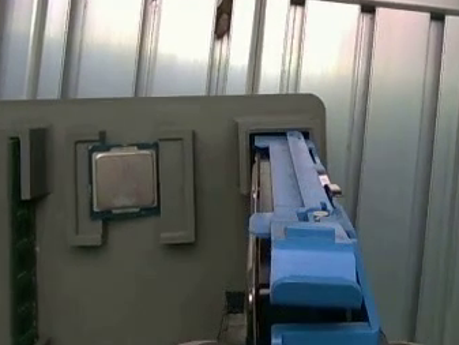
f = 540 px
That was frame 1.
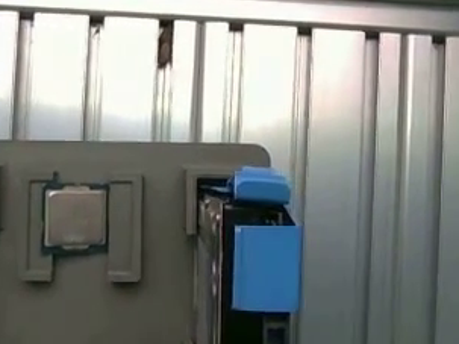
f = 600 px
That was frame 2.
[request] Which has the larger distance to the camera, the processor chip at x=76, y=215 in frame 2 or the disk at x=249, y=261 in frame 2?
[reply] The processor chip sits farther back.
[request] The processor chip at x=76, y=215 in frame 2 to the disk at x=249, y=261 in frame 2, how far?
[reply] That's roughly 0.164 m.
